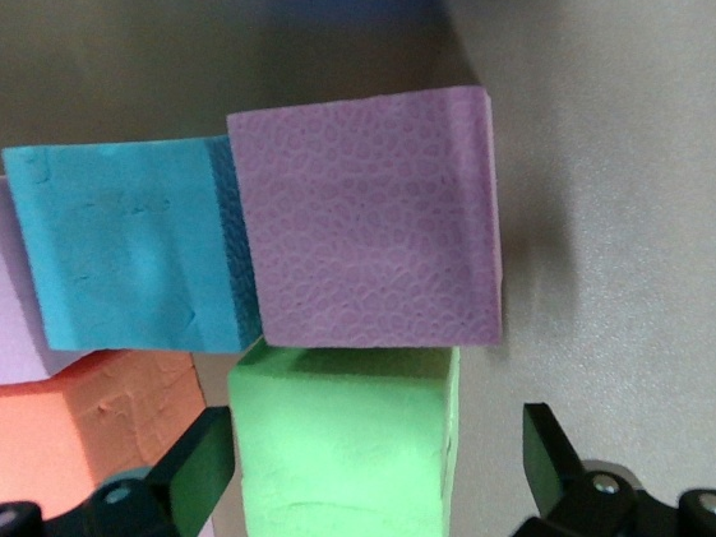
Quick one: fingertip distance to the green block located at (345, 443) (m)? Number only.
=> 0.035
